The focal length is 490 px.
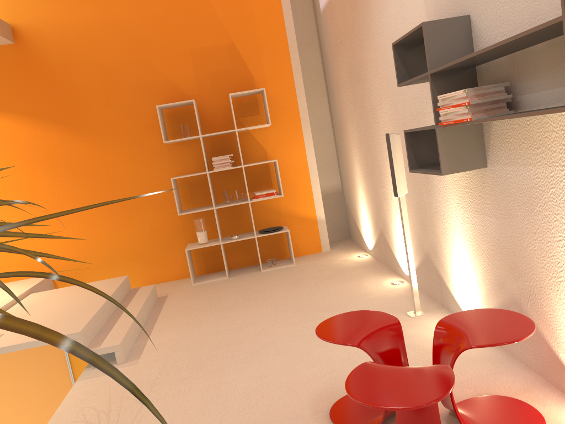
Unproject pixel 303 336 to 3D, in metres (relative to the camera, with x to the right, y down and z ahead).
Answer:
(0.15, 0.89, 3.49)

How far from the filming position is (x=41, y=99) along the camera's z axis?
17.9 feet

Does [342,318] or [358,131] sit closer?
[342,318]

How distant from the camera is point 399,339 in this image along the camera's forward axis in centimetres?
227

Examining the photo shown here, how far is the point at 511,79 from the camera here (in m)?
2.25

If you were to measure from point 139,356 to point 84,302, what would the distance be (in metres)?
1.01

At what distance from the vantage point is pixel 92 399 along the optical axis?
10.1ft

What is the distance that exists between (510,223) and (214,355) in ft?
6.94

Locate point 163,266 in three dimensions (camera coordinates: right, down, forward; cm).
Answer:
(-141, 65, 582)

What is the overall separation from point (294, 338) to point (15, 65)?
4376mm

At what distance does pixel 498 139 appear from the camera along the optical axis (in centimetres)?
245

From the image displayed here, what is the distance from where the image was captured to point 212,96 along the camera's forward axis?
18.5 ft

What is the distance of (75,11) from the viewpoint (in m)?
5.39

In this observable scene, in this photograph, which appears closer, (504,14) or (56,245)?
(504,14)

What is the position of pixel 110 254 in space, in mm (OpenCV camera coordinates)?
(-2020, 495, 5732)

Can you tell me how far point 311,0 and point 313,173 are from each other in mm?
2188

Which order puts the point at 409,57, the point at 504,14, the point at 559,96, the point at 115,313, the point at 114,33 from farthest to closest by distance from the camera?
the point at 114,33 → the point at 115,313 → the point at 409,57 → the point at 504,14 → the point at 559,96

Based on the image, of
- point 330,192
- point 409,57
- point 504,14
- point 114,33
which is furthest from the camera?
point 330,192

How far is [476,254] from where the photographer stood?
2915 mm

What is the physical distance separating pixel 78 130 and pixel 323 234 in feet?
10.1

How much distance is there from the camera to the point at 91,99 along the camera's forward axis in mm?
5514

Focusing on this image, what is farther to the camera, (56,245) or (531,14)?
(56,245)

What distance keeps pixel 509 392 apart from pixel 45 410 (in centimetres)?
458
